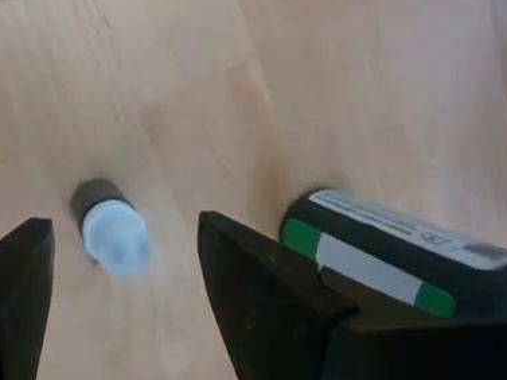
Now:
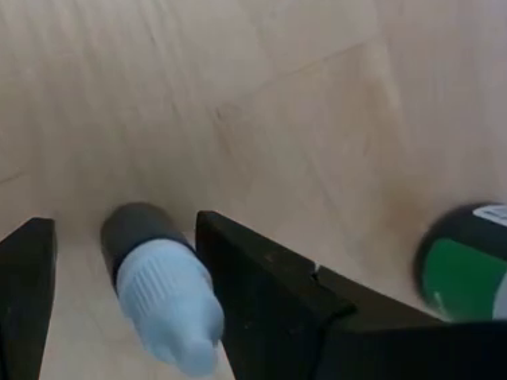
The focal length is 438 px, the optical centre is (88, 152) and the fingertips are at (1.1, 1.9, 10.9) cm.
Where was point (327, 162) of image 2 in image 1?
[224, 145]
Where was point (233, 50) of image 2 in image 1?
[154, 67]
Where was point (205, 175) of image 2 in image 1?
[139, 158]
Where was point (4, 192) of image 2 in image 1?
out of view
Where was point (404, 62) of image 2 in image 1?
[273, 73]
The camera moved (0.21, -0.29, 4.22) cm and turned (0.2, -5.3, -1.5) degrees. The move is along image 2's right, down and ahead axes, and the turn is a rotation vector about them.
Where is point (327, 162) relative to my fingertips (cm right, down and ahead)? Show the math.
Same point in image 1: (224, 145)
Lens distortion: small
With the camera's turn undone = (224, 145) rotated by (-0.2, 5.3, 1.5) degrees = (270, 151)
Disparity in x = 270 - 327 = -57 px
Pixels from centre = 270 - 88 = 182 px
Depth = (focal length × move right - pixels from centre × move ahead) / disparity = (438 × 0.21 - 182 × 4.22) / (-57) = (91.98 - 768.04) / (-57) = -676.06 / (-57) = 11.9 cm
Right of the camera = (x - centre x) × depth / focal length = (327 - 88) × 11.9 / 438 = 6.5 cm
Down from the camera = (y - centre y) × depth / focal length = (162 - 152) × 11.9 / 438 = 0.3 cm
Offset = (right, down, depth) - fingertips = (6.5, 0.3, 11.9) - (1.1, 1.9, 10.9) = (5.4, -1.6, 1.0) cm
Would the fingertips close on that exact spot? no
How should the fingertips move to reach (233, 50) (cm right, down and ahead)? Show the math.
Same point in image 1: (154, 67)
Lens distortion: small
With the camera's turn undone = (154, 67) rotated by (-0.2, 5.3, 1.5) degrees = (198, 69)
Disparity in x = 198 - 233 = -35 px
Pixels from centre = 198 - 88 = 110 px
Depth = (focal length × move right - pixels from centre × move ahead) / disparity = (438 × 0.21 - 110 × 4.22) / (-35) = (91.98 - 464.2) / (-35) = -372.22 / (-35) = 10.6 cm
Right of the camera = (x - centre x) × depth / focal length = (233 - 88) × 10.6 / 438 = 3.5 cm
Down from the camera = (y - centre y) × depth / focal length = (50 - 152) × 10.6 / 438 = -2.5 cm
Offset = (right, down, depth) - fingertips = (3.5, -2.5, 10.6) - (1.1, 1.9, 10.9) = (2.4, -4.4, -0.3) cm
Would the fingertips close on that exact spot? no
